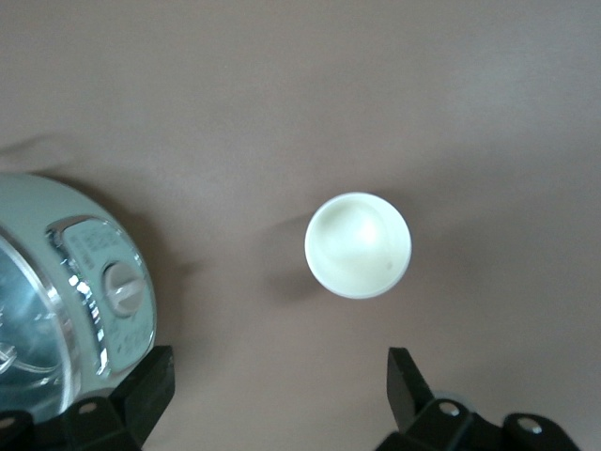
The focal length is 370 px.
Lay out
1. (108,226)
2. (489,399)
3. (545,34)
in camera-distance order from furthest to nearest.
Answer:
(489,399) → (545,34) → (108,226)

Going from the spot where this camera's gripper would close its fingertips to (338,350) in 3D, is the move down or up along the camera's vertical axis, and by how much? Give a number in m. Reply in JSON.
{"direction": "down", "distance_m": 0.057}

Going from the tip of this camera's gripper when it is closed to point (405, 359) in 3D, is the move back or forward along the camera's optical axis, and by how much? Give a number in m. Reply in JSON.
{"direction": "back", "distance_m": 0.028}

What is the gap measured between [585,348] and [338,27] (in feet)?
1.273

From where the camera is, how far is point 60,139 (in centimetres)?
33.8

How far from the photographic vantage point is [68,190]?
11.92 inches

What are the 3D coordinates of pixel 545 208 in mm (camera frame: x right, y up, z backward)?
(229, 20, -341)

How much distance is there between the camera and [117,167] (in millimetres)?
340

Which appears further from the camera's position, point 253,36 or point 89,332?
point 253,36

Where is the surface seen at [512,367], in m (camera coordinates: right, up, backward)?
(0.207, -0.137, -0.358)

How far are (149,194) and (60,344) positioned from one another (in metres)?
0.161

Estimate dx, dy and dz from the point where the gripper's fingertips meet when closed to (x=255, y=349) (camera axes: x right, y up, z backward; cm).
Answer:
(-3.7, -5.5, -19.4)

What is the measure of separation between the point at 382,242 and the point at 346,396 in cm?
17.2

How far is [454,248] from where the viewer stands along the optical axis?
13.63 inches

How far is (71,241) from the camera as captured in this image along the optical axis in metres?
0.247

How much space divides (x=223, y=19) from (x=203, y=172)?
5.45 inches

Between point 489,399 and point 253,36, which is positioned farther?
point 489,399

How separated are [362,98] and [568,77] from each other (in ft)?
0.619

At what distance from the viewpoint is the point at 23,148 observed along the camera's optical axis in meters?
0.339

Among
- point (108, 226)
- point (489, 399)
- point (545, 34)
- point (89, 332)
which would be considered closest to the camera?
point (89, 332)

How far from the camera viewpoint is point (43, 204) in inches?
10.24

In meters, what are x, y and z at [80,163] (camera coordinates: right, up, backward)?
(-0.210, 0.062, -0.340)

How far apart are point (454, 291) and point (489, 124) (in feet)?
0.525

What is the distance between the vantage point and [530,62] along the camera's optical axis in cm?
32.7

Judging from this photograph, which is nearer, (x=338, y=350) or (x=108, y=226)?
(x=108, y=226)

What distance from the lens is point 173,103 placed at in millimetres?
334

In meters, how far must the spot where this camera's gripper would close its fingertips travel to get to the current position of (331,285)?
0.114
